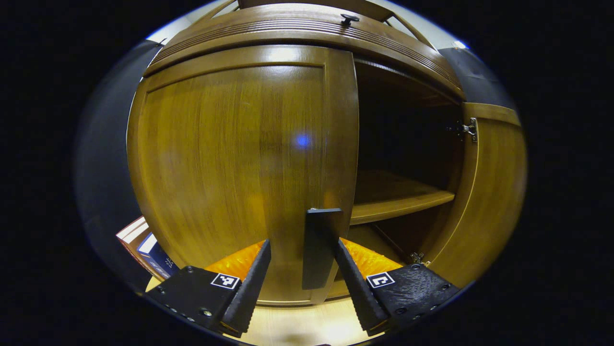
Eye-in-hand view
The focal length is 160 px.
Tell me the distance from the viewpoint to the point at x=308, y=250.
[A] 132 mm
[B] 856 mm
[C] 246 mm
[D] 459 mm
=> [A]
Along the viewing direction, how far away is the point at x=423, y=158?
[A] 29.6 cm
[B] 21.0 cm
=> [A]
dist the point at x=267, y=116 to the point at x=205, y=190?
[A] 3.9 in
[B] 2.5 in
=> [A]
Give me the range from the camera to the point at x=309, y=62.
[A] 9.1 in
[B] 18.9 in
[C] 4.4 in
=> [C]
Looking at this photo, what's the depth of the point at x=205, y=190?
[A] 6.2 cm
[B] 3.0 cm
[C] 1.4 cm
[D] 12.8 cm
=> [D]
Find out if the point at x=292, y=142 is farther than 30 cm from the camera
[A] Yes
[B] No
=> [B]
